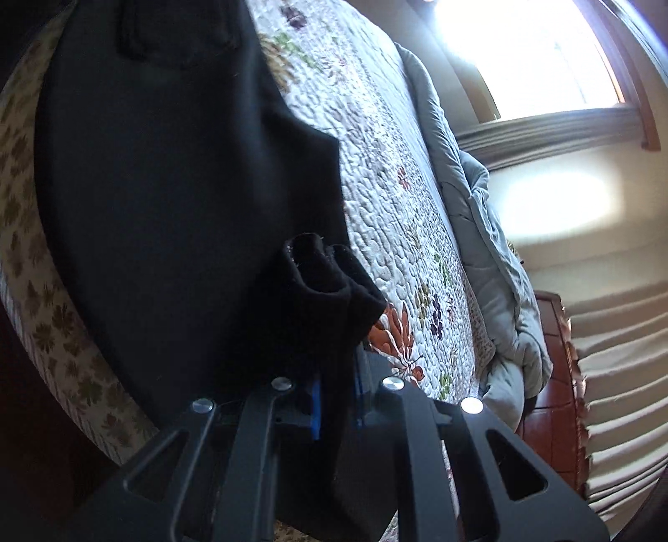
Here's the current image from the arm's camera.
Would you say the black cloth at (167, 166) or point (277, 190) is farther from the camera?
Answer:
The farther one is point (277, 190).
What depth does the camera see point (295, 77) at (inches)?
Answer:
Roughly 9.4 in from the viewpoint.
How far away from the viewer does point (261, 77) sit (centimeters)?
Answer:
About 16.4 cm from the camera.
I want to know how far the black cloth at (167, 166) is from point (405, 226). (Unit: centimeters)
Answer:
Best guess: 34.9 cm.
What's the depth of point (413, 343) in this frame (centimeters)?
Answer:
Approximately 33.2 cm.
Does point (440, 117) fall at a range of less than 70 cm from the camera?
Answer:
No.
